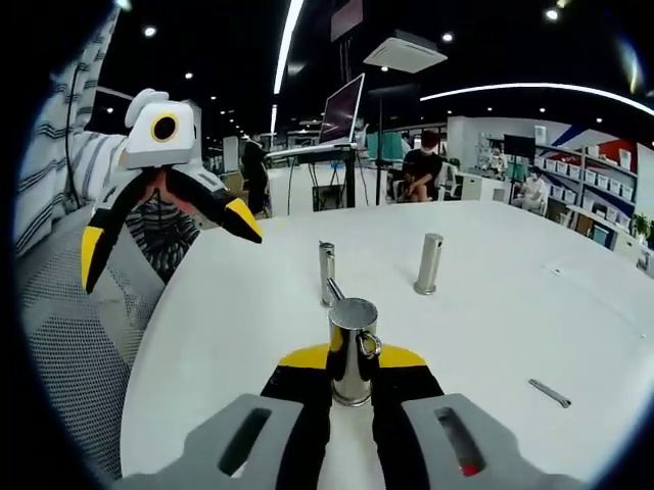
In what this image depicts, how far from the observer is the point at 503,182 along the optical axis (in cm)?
281.4

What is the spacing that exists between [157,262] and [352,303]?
2.802 ft

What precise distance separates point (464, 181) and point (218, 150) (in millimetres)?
5394

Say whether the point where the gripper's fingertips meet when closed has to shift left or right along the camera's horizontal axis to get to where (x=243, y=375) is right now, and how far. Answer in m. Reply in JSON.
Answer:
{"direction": "left", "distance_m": 0.076}

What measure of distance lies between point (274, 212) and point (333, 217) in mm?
1692

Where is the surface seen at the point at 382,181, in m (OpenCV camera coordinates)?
(0.428, -0.704, 2.111)

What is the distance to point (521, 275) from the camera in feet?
0.792

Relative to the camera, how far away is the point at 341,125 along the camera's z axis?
2.043 ft

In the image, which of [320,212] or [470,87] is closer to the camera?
[320,212]

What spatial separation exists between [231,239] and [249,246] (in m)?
0.068

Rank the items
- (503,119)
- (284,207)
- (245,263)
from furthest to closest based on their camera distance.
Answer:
(503,119) > (284,207) > (245,263)

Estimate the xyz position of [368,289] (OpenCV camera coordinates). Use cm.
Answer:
(3.1, 4.4, 23.6)

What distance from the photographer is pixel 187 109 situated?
0.131 meters

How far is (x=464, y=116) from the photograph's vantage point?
4430mm

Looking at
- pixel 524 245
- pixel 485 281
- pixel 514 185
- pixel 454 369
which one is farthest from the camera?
pixel 514 185

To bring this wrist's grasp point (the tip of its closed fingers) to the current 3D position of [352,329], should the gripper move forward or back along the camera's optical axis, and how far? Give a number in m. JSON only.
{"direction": "back", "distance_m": 0.047}

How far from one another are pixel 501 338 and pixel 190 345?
284 millimetres

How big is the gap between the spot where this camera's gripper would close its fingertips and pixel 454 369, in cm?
8.7

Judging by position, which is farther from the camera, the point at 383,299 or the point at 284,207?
the point at 284,207

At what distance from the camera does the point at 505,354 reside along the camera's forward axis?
0.424 ft

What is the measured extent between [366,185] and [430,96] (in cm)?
385.8

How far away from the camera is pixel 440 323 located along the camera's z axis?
0.179 meters

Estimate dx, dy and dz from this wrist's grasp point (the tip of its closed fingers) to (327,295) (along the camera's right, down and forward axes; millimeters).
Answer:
(-17, -18, 81)

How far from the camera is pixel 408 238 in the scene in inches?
14.94

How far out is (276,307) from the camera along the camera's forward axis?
207 mm

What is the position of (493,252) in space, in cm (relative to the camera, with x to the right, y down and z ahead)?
(26.9, 0.5, 31.5)

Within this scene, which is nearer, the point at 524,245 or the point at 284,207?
the point at 524,245
